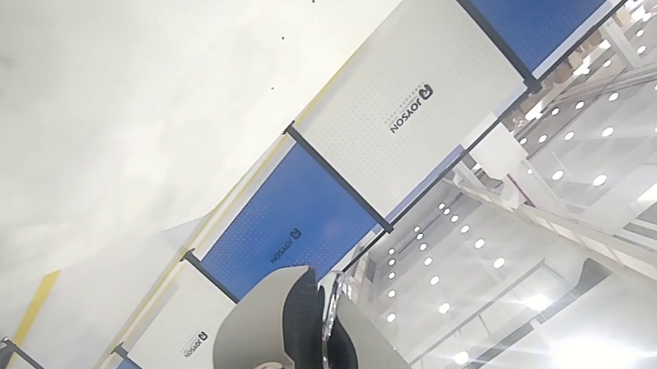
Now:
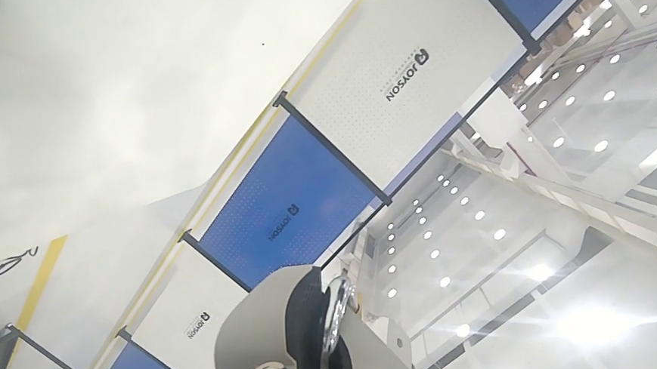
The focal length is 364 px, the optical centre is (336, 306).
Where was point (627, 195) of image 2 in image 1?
[625, 228]
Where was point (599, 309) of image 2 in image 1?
[597, 340]
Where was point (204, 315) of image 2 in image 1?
[202, 334]
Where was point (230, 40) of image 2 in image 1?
[240, 86]
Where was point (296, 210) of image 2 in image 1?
[298, 234]
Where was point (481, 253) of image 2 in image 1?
[481, 281]
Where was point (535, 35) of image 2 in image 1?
[536, 74]
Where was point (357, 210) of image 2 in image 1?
[359, 236]
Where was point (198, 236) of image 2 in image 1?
[200, 256]
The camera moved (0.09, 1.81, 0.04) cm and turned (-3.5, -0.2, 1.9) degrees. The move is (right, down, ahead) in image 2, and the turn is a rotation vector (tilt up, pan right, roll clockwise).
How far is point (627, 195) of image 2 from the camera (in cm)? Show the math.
In image 1: (625, 228)
Lens distortion: too large to triangulate
Estimated depth ≈ 558.3 cm
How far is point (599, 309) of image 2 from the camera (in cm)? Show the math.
In image 1: (597, 340)
Lens distortion: too large to triangulate
Estimated depth ≈ 562.1 cm
